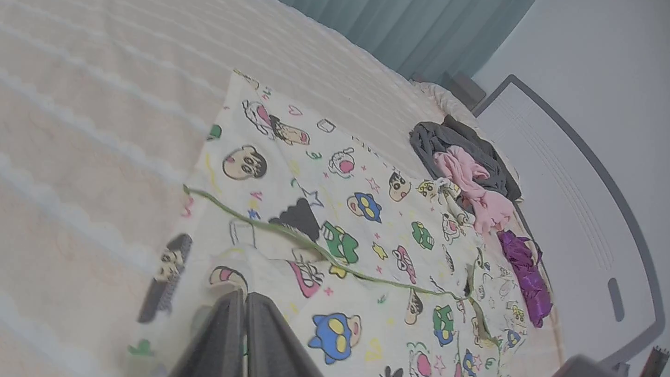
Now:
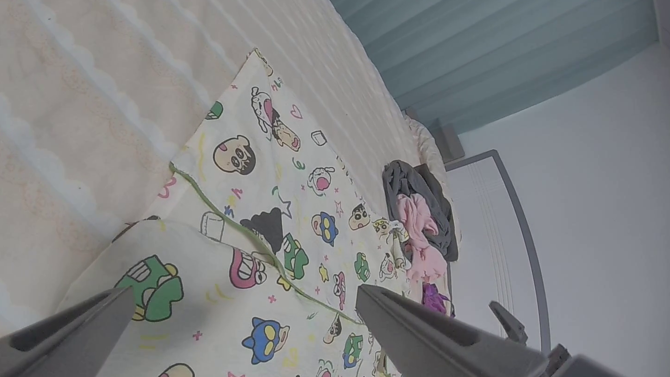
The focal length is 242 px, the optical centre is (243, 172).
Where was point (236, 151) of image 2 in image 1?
[245, 159]
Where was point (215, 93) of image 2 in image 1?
[210, 118]
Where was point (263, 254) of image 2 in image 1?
[305, 248]
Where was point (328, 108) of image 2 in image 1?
[327, 99]
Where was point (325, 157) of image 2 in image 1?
[339, 141]
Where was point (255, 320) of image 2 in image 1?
[315, 317]
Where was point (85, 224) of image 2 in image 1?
[117, 258]
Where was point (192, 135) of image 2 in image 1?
[198, 158]
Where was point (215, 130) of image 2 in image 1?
[218, 148]
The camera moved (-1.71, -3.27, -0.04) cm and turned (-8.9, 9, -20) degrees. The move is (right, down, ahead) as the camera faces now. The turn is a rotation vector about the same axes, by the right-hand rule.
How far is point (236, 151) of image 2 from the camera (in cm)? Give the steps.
In image 1: (245, 159)
Lens distortion: small
With the camera's turn undone = (245, 159) rotated by (8.9, -9, 20) degrees = (218, 116)
Disparity in y = 116 - 151 = -35 px
Pixels from centre = 116 - 172 = -56 px
Depth = (focal length · move down - pixels from centre · move ahead) / disparity = (242 · (-3.27) - (-56) · (-0.04)) / (-35) = (-791.34 - 2.24) / (-35) = -793.58 / (-35) = 22.7 cm
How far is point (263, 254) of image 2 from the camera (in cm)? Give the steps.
In image 1: (305, 248)
Lens distortion: small
With the camera's turn undone = (305, 248) rotated by (8.9, -9, 20) degrees = (243, 217)
Disparity in y = 217 - 254 = -37 px
Pixels from centre = 217 - 172 = 45 px
Depth = (focal length · move down - pixels from centre · move ahead) / disparity = (242 · (-3.27) - 45 · (-0.04)) / (-37) = (-791.34 - (-1.8)) / (-37) = -789.54 / (-37) = 21.3 cm
